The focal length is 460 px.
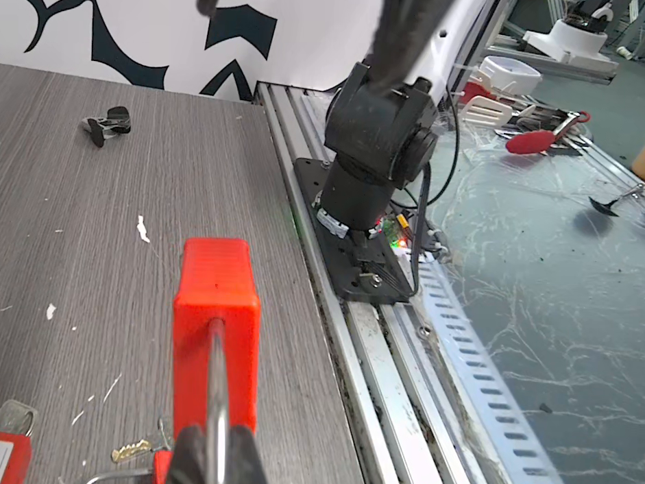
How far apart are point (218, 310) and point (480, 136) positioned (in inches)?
29.23

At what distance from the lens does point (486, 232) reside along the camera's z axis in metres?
0.570

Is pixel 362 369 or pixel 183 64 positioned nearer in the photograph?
pixel 362 369

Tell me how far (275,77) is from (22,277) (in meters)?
0.503

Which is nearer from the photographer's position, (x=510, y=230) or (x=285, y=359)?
(x=285, y=359)

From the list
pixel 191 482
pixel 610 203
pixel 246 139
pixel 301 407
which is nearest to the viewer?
pixel 191 482

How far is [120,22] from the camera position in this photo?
585 mm

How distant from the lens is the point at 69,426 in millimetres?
255

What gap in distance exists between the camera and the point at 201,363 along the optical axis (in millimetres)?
108

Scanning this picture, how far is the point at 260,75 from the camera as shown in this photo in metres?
0.697

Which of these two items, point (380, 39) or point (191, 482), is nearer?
point (191, 482)

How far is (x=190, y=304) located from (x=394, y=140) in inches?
12.32

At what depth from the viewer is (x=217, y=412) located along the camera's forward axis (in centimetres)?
8.6

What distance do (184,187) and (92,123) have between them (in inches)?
4.82

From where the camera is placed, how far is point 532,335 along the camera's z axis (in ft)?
1.525

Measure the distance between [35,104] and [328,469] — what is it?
467mm

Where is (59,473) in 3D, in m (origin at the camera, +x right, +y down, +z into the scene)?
(-0.144, 0.120, 0.238)

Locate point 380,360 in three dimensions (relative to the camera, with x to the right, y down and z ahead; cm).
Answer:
(4.0, 8.3, 38.4)

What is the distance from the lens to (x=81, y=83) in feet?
1.775

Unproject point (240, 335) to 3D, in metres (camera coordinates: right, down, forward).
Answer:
(-0.019, 0.020, 0.108)

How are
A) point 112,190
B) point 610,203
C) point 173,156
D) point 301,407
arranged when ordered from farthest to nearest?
point 610,203 > point 173,156 > point 112,190 > point 301,407

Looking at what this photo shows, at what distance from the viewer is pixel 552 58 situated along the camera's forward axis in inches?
46.86

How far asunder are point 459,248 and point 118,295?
1.149 ft
